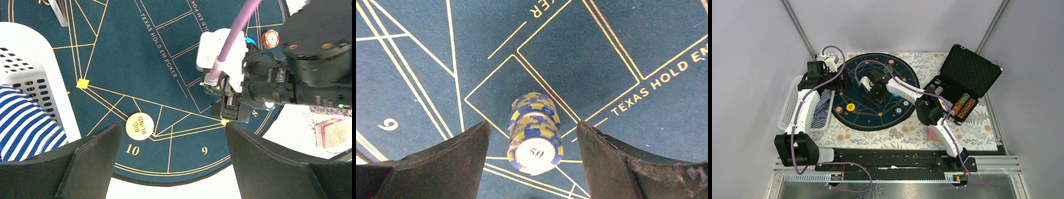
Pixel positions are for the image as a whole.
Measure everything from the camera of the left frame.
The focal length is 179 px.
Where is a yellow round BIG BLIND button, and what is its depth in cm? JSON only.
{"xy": [139, 126], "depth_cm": 32.5}
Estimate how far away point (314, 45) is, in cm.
13.7
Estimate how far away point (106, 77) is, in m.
0.31
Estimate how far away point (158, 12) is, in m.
0.34
